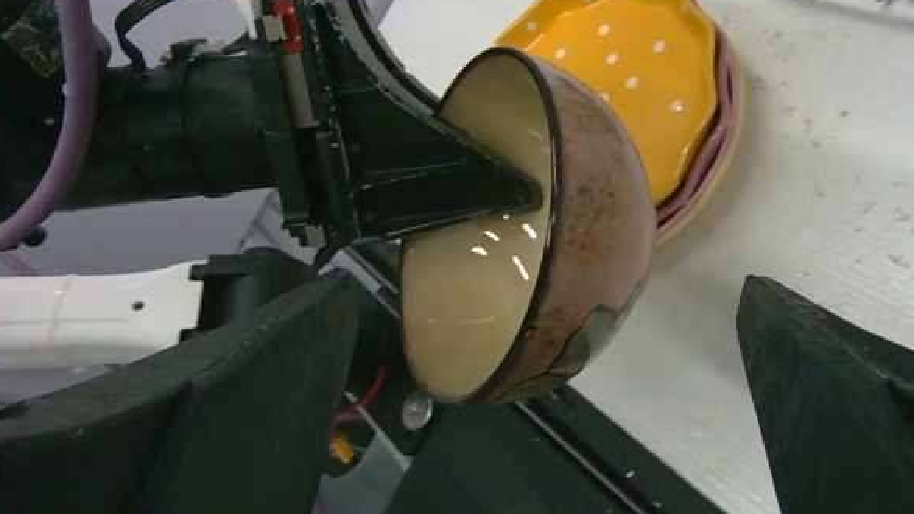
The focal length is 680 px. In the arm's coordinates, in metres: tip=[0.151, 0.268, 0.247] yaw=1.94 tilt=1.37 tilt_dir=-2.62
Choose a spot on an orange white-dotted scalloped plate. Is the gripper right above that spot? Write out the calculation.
Orange white-dotted scalloped plate: at (617, 25)
Spot straight below the gripper: (858, 412)
Gap right in the picture: about -0.094 m
Gap up in the picture: about 0.249 m
Picture right, in the arm's axes = (cos(yaw), sin(yaw)) = (cos(1.94), sin(1.94)) = (-0.361, 0.933)
Picture up, in the arm's axes = (-sin(yaw), cos(yaw)) = (-0.933, -0.361)
Move = gap right * picture right + gap up * picture up = -0.094 * (-0.361, 0.933) + 0.249 * (-0.933, -0.361) = (-0.198, -0.178) m
New position = tip + move = (0.151, 0.268) + (-0.198, -0.178) = (-0.047, 0.090) m
Length of the move = sqrt((-0.198)^2 + (-0.178)^2) = 0.266 m
Lined up (within 0.02 m)? 0.266 >= 0.02, so no
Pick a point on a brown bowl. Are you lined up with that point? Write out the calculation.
Brown bowl: at (544, 278)
Spot straight below the gripper: (858, 412)
Gap right in the picture: about -0.024 m
Gap up in the picture: about 0.016 m
Picture right, in the arm's axes = (cos(yaw), sin(yaw)) = (cos(1.94), sin(1.94)) = (-0.361, 0.933)
Picture up, in the arm's axes = (-sin(yaw), cos(yaw)) = (-0.933, -0.361)
Move = gap right * picture right + gap up * picture up = -0.024 * (-0.361, 0.933) + 0.016 * (-0.933, -0.361) = (-0.006, -0.028) m
New position = tip + move = (0.151, 0.268) + (-0.006, -0.028) = (0.145, 0.240) m
Length of the move = sqrt((-0.006)^2 + (-0.028)^2) = 0.029 m
Lined up (within 0.02 m)? 0.029 >= 0.02, so no
